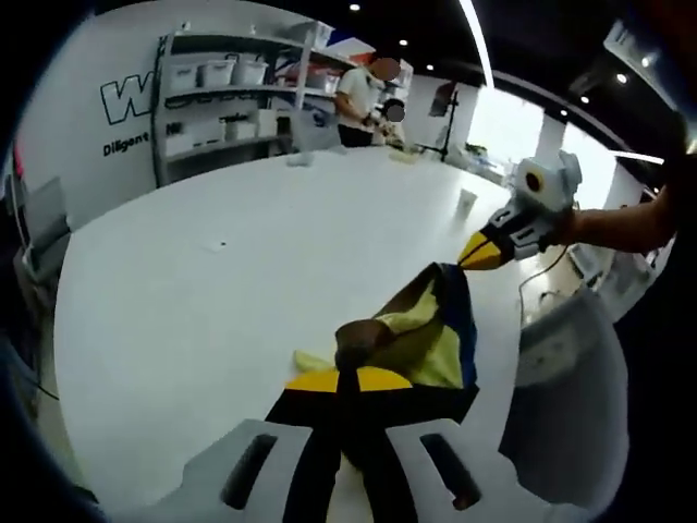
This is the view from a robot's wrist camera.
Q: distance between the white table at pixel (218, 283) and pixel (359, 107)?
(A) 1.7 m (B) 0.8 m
A
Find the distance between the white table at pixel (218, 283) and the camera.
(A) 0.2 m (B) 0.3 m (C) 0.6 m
B
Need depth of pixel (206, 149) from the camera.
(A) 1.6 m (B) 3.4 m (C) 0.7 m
A
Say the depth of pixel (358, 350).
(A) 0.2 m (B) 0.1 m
B
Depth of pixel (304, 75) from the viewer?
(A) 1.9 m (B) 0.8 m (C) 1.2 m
A
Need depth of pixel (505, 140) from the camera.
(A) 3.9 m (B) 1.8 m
A
